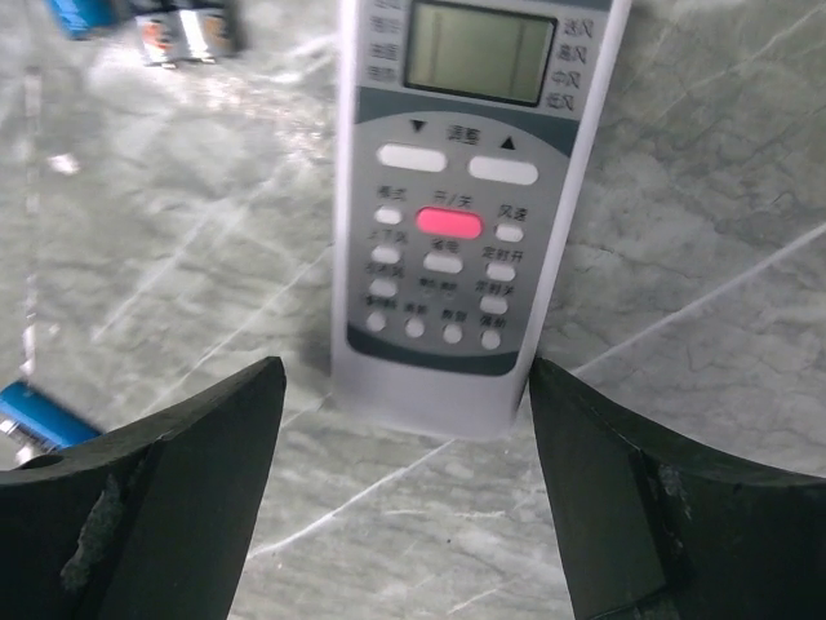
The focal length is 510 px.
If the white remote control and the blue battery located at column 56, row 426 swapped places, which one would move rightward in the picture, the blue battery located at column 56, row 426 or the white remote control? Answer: the blue battery
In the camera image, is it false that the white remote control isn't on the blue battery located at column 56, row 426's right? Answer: yes
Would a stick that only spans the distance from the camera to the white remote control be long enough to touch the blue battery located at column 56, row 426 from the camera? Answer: no
